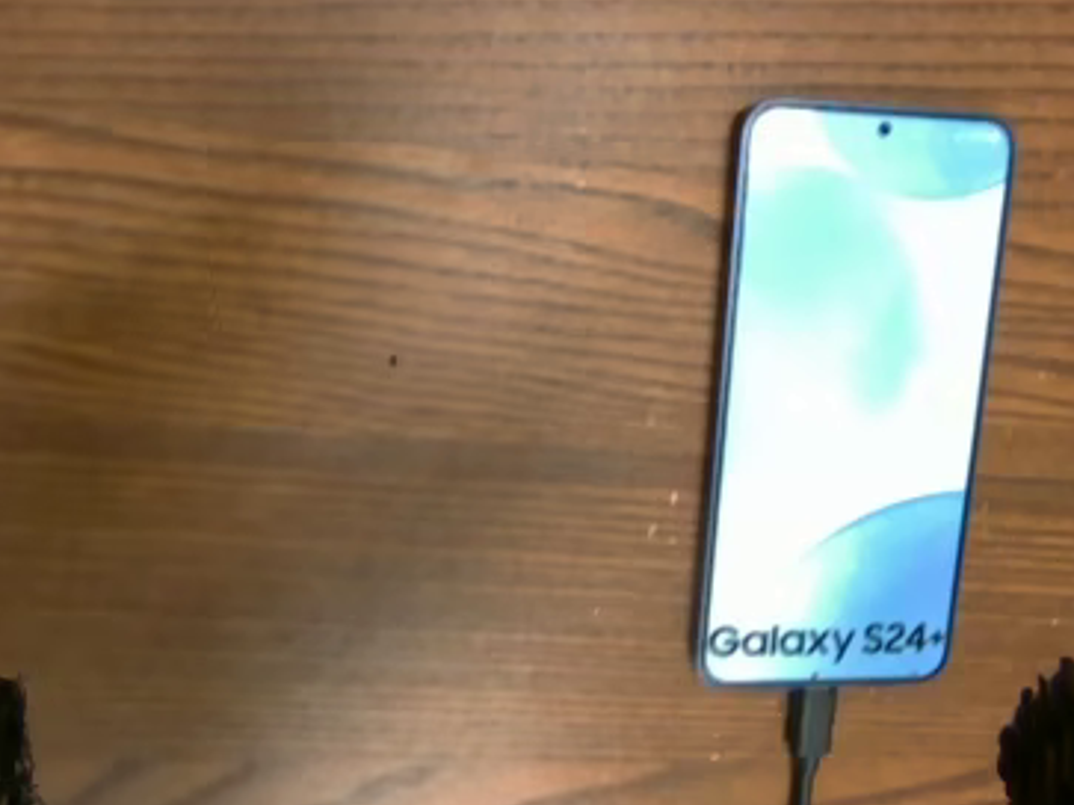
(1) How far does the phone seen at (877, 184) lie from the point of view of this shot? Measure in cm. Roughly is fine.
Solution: I'd say 25 centimeters.
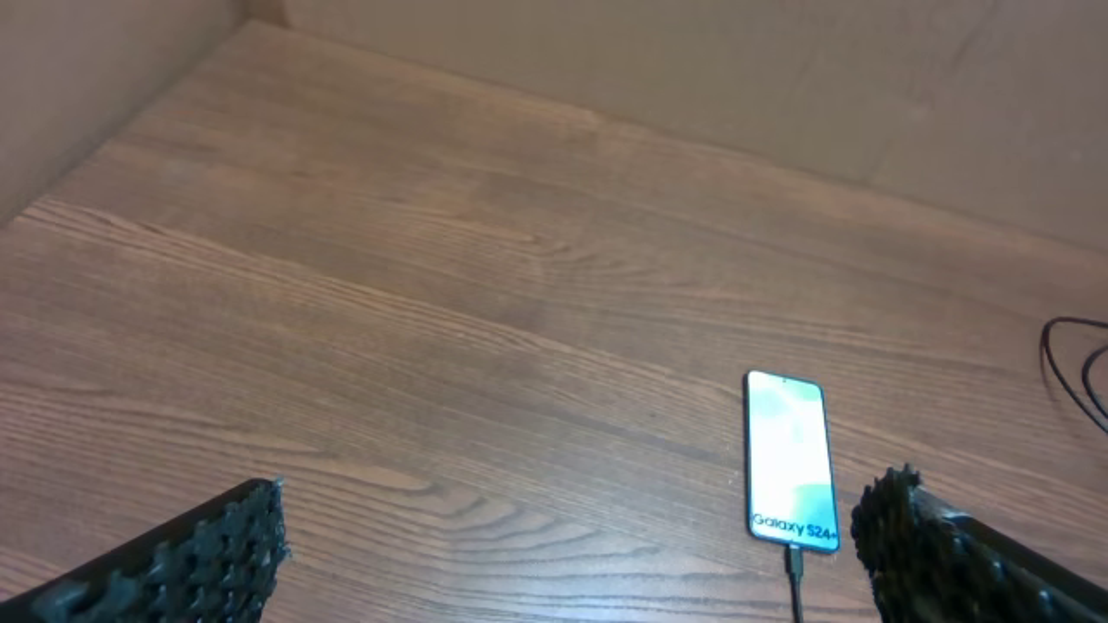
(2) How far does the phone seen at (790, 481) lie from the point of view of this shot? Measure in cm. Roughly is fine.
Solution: I'd say 48 centimeters.
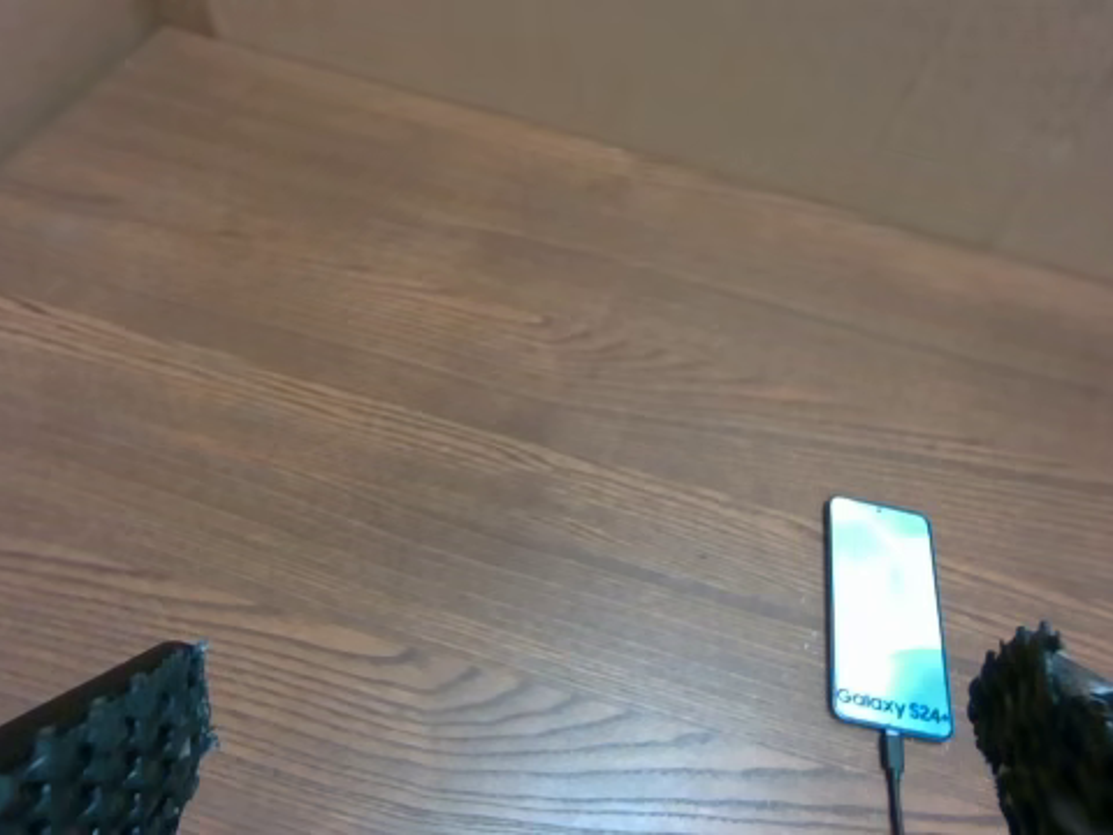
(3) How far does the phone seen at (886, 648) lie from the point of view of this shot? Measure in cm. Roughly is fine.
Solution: I'd say 48 centimeters.
